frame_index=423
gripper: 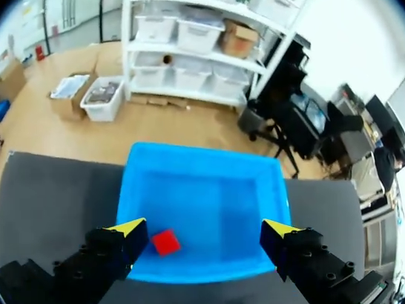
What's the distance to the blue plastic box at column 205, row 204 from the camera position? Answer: 24.3 cm
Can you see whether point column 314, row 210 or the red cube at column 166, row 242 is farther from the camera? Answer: point column 314, row 210
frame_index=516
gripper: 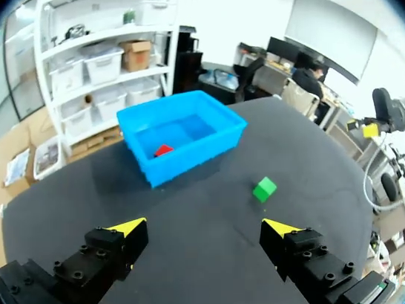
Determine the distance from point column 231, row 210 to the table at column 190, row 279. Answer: 13.5 cm
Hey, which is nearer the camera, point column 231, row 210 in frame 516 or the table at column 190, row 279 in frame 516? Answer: the table at column 190, row 279 in frame 516
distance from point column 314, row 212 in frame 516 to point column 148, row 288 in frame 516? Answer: 35.4 cm
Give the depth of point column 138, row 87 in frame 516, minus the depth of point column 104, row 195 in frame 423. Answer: 116.6 cm
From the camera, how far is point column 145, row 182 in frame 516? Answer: 26.1 cm
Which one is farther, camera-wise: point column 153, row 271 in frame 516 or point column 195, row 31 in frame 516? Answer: point column 195, row 31 in frame 516
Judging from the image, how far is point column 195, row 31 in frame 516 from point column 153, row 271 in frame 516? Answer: 195.2 cm
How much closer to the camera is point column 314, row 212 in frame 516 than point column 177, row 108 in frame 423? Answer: 110.5 cm
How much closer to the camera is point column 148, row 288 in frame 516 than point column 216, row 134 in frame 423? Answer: 117.9 cm
